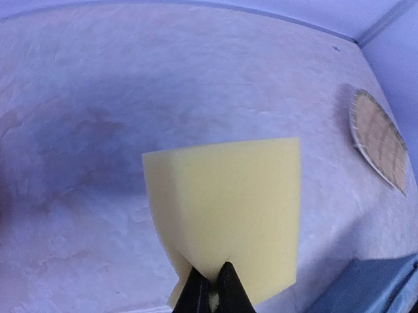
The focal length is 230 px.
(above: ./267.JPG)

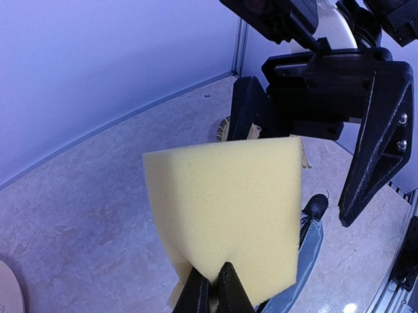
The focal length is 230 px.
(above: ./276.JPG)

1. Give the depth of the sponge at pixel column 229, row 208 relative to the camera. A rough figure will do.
The estimated depth of the sponge at pixel column 229, row 208 from the camera is 3 inches.
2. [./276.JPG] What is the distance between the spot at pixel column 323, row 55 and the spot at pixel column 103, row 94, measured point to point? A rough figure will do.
Going straight from the spot at pixel column 323, row 55 to the spot at pixel column 103, row 94 covers 21 inches.
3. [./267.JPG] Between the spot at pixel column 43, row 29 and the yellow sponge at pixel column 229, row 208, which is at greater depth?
Looking at the spot at pixel column 43, row 29 and the yellow sponge at pixel column 229, row 208, the one further back is the spot at pixel column 43, row 29.
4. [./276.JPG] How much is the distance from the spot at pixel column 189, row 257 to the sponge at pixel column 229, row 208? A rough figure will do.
The Euclidean distance from the spot at pixel column 189, row 257 to the sponge at pixel column 229, row 208 measures 1 inch.
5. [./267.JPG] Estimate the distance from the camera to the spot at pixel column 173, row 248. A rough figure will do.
The distance between the lens and the spot at pixel column 173, row 248 is 3 inches.
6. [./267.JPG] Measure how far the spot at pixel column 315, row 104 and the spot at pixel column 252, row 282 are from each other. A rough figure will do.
The vector from the spot at pixel column 315, row 104 to the spot at pixel column 252, row 282 has a length of 13 inches.
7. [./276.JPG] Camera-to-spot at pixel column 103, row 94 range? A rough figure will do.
The spot at pixel column 103, row 94 has a depth from the camera of 21 inches.
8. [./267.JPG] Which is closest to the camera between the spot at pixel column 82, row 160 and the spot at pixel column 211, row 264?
Between the spot at pixel column 82, row 160 and the spot at pixel column 211, row 264, the lens is nearest to the spot at pixel column 211, row 264.
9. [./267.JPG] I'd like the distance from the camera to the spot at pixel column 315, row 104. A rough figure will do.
The camera depth at the spot at pixel column 315, row 104 is 14 inches.
